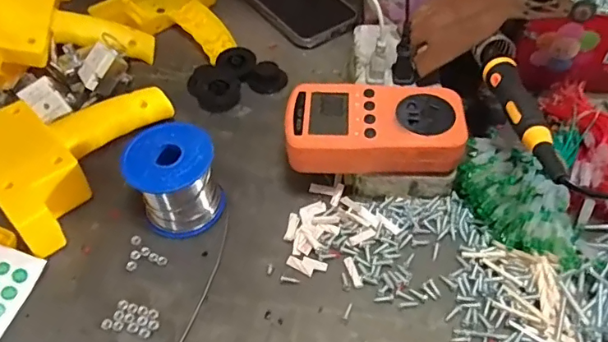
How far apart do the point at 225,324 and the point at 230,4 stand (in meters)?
0.367

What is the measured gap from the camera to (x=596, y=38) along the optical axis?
412mm

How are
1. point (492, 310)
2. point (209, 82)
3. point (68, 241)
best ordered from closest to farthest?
point (492, 310), point (68, 241), point (209, 82)

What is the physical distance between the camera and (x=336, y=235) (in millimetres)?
369

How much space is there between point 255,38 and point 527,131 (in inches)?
12.09

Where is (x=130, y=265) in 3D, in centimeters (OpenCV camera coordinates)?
(-12.6, 6.8, 35.9)

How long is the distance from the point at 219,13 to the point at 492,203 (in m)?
0.361

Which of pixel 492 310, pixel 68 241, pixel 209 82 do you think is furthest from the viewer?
pixel 209 82

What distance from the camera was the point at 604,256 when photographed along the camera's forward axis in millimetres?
348

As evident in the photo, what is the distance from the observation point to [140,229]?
0.379 m

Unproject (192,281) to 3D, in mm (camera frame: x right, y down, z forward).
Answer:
(-79, 79, 353)

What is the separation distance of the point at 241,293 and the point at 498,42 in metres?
0.279

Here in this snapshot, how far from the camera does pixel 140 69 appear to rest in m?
0.499

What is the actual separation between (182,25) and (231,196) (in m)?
0.228

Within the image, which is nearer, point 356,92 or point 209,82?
point 356,92

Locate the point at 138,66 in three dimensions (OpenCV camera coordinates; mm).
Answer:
(-167, -106, 501)

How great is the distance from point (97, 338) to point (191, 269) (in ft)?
0.244

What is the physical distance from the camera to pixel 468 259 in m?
0.356

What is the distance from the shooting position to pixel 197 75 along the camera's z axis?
46.6cm

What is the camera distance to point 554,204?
35.1cm

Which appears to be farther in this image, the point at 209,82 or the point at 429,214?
the point at 209,82

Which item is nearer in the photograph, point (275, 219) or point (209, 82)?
point (275, 219)

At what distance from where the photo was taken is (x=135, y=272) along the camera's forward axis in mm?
358
